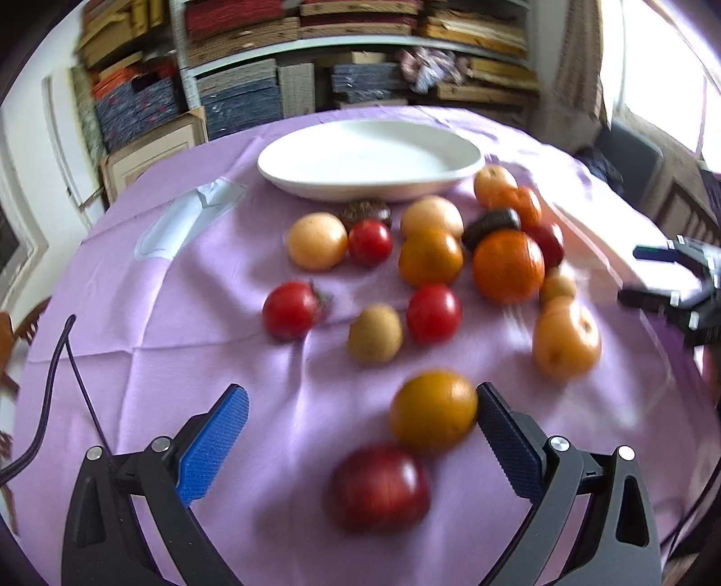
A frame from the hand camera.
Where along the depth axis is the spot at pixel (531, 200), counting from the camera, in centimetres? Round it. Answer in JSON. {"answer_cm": 18}
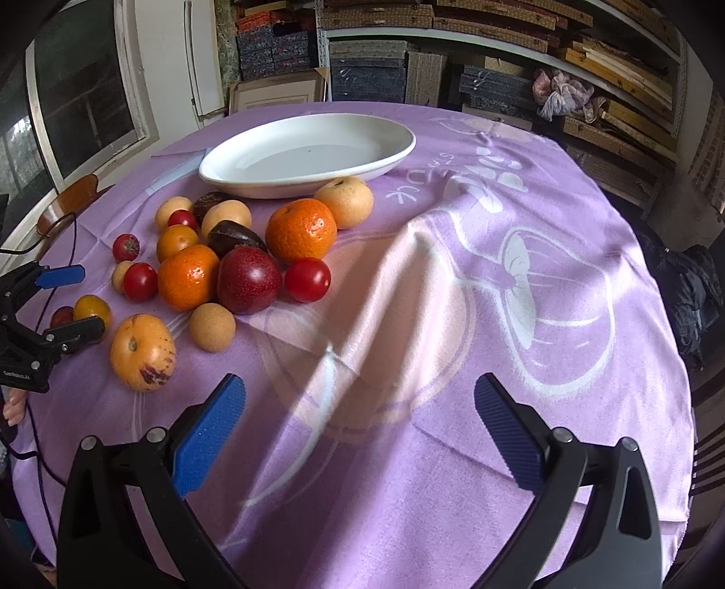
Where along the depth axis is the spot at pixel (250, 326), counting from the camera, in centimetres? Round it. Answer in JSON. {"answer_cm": 17}
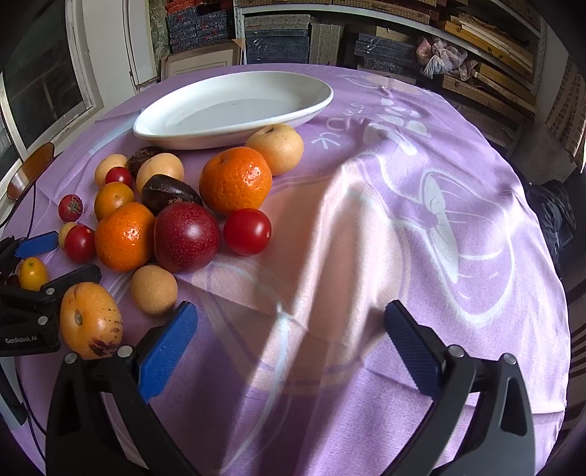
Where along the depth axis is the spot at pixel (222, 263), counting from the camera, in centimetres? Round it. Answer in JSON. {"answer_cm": 14}
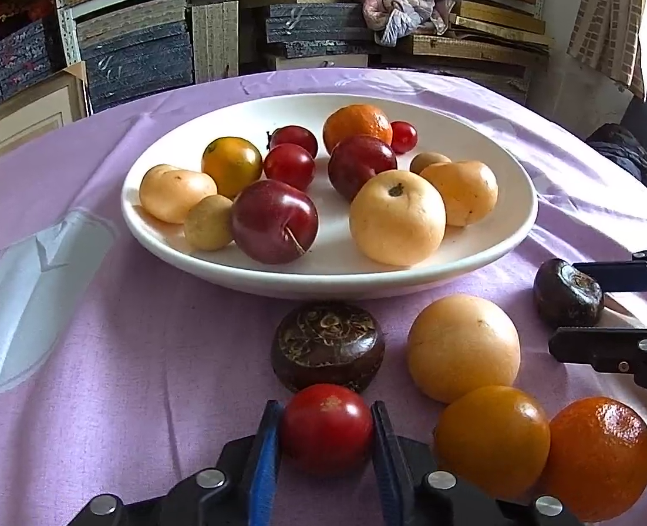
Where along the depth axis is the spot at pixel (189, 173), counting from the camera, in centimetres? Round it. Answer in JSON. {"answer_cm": 18}
